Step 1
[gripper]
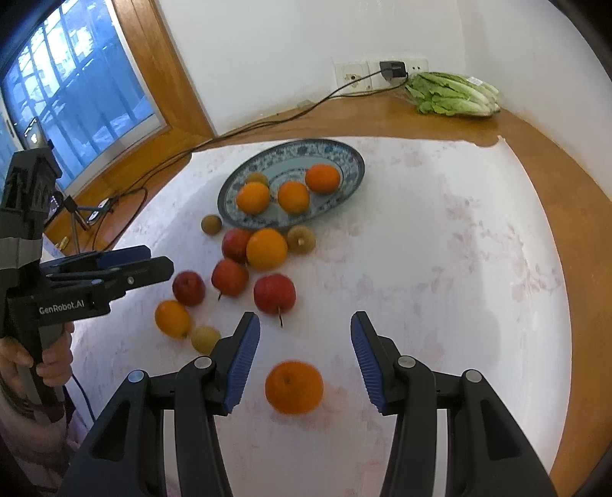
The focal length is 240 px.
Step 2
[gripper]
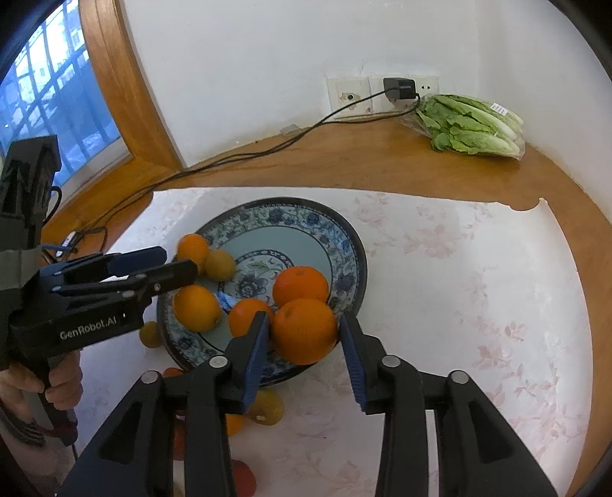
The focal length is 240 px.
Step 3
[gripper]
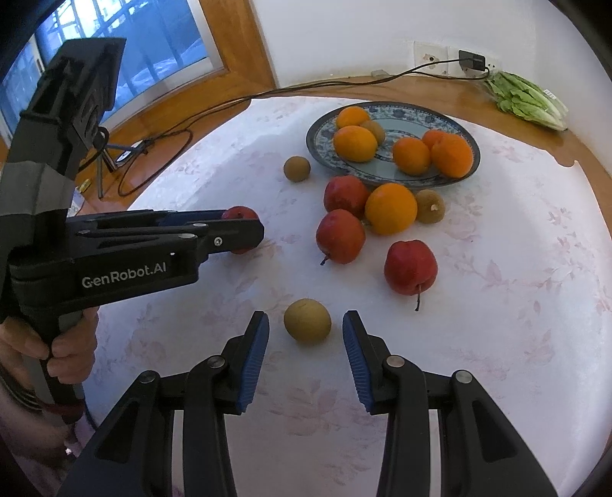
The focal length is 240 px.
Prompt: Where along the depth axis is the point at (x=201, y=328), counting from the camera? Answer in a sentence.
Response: The z-distance from the camera to the point at (x=201, y=328) is 14.6 centimeters.

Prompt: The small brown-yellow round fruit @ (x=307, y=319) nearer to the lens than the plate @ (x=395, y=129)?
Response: yes

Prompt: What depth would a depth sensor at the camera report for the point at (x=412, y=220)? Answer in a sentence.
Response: From the lens, the point at (x=412, y=220) is about 14.2 centimeters away.

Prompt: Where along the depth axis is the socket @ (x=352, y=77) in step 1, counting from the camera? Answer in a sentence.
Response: As far as I can tell, the socket @ (x=352, y=77) in step 1 is 45.0 centimeters from the camera.

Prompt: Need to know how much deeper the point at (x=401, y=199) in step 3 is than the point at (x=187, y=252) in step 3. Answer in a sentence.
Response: Behind the point at (x=187, y=252) in step 3, at a greater camera distance, sits the point at (x=401, y=199) in step 3, by 5.5 centimeters.

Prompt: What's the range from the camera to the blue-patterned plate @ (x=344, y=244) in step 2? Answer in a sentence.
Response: The blue-patterned plate @ (x=344, y=244) in step 2 lies at roughly 18.3 centimeters from the camera.

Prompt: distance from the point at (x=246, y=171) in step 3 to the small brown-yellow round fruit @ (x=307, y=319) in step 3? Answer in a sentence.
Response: The small brown-yellow round fruit @ (x=307, y=319) in step 3 lies at a distance from the point at (x=246, y=171) in step 3 of about 18.1 centimeters.

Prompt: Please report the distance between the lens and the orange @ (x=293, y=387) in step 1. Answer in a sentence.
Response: The orange @ (x=293, y=387) in step 1 appears at a camera distance of 11.6 centimeters.

